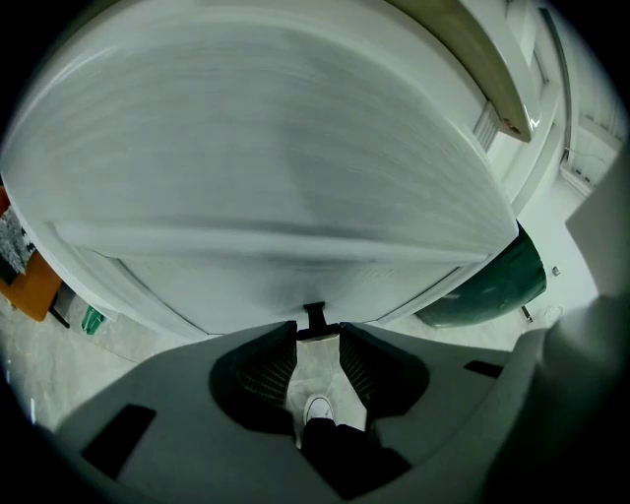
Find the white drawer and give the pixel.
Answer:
(277, 178)

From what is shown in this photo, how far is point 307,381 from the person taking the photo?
38.3 cm
